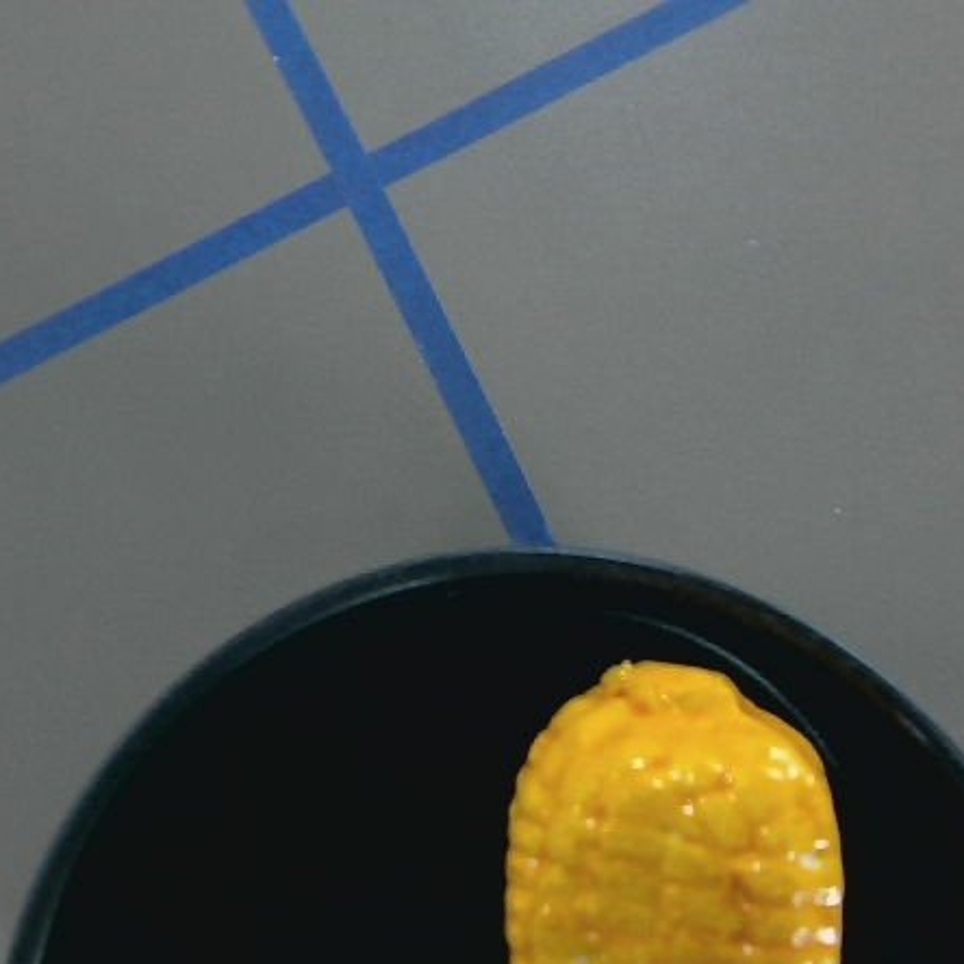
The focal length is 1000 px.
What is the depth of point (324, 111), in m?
0.26
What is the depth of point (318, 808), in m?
0.22
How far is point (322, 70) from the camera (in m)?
0.26
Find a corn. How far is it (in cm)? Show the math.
Position in the image: (676, 871)
Edges: (506, 852), (841, 852)
Size in pixels = 841 - 506 = 335 px
Physical size ≈ 5.4 cm
Distance = focal length · physical size / size in pixels = 1000 · 5.4 / 335 = 16.1 cm
